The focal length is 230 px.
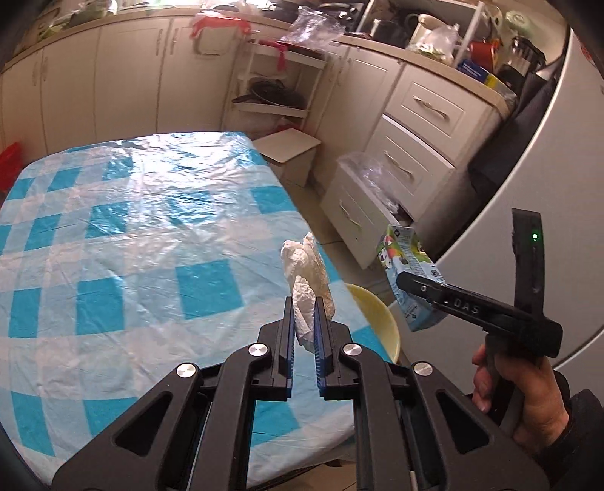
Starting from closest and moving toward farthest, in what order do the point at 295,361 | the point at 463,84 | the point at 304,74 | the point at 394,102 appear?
the point at 295,361 < the point at 463,84 < the point at 394,102 < the point at 304,74

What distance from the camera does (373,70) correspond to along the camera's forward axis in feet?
2.15

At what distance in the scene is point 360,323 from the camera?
21.4 centimetres

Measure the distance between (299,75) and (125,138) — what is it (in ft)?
3.27

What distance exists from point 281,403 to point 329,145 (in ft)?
3.26

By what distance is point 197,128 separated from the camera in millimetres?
1064

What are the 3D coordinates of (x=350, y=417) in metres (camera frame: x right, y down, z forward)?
(0.040, 0.138, 0.146)

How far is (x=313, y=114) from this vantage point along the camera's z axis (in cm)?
100.8

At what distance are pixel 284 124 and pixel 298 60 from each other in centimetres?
33.1

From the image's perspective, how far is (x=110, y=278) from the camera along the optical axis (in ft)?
0.54

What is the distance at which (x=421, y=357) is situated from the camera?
527mm

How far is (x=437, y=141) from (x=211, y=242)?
651mm

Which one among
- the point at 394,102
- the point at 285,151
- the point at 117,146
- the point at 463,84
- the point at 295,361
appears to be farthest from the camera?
the point at 285,151

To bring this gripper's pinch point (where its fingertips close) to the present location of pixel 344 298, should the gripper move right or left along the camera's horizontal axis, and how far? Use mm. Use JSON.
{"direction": "right", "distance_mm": 45}

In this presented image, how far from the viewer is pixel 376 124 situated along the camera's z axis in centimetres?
71.7

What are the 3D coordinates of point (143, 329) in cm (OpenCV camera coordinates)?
(-12.7, 6.8, 14.9)

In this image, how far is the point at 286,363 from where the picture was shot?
0.07 m

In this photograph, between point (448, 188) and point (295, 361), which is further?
point (448, 188)

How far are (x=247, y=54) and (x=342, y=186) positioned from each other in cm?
72.1

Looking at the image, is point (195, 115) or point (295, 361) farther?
point (195, 115)

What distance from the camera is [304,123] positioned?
3.524ft

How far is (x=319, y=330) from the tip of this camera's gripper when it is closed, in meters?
0.04

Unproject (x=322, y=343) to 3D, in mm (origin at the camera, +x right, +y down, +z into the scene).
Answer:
(9, 37, 83)

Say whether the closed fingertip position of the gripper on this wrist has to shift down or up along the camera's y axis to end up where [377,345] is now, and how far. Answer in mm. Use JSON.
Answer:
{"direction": "down", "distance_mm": 62}

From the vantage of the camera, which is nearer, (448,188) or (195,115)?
(448,188)

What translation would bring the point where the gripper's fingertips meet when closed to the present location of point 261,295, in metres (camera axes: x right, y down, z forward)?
(-0.035, 0.011, 0.078)

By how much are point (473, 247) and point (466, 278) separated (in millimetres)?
73
